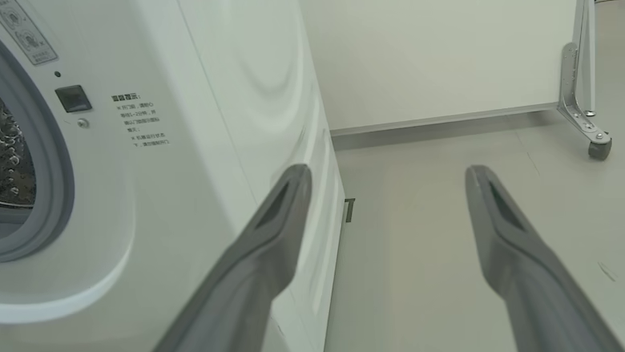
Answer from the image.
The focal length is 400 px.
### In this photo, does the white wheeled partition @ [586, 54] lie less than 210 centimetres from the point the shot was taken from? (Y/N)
Y

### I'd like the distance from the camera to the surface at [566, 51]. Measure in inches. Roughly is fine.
About 38 inches from the camera.

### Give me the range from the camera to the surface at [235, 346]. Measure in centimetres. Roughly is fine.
I'd say 7 centimetres.

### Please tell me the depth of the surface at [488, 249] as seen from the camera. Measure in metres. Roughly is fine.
Roughly 0.09 metres.

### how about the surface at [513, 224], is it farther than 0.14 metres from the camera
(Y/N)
N

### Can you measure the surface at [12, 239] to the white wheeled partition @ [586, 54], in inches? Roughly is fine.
About 49 inches, straight-line.

